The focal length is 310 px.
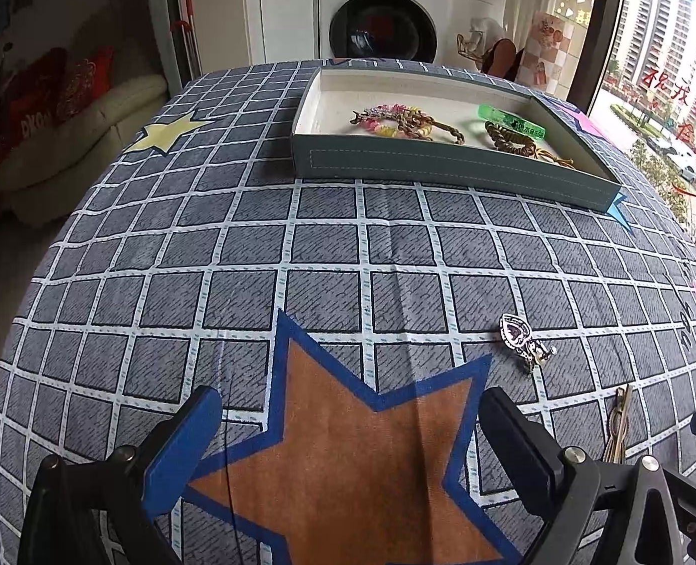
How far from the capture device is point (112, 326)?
0.140 metres

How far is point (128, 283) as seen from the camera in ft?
0.518

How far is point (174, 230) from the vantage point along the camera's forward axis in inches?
7.28

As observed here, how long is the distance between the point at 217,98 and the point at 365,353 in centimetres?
40.5

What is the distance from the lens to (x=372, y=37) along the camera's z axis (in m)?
1.037

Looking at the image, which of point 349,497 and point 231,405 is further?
point 231,405

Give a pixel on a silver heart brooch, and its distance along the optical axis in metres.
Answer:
(522,338), 0.136 metres

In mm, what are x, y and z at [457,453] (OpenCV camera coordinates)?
(46, 71, 109)

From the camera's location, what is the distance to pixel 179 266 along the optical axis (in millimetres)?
165

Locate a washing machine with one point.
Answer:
(382,13)

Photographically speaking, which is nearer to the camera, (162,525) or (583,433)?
(162,525)

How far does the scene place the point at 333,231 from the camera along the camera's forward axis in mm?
181

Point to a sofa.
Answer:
(71, 148)

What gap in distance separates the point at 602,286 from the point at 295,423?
21.1 cm

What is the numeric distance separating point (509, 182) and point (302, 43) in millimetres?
1434

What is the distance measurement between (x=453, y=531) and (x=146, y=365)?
161 millimetres

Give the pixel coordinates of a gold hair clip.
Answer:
(617,423)

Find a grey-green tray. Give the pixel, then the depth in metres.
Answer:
(452, 165), 0.199 metres

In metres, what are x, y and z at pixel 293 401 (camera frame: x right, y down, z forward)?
(-0.023, 0.050, 0.123)

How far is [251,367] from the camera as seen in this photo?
0.131 metres

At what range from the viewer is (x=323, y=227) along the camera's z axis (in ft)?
0.602

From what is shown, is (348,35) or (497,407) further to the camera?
(348,35)
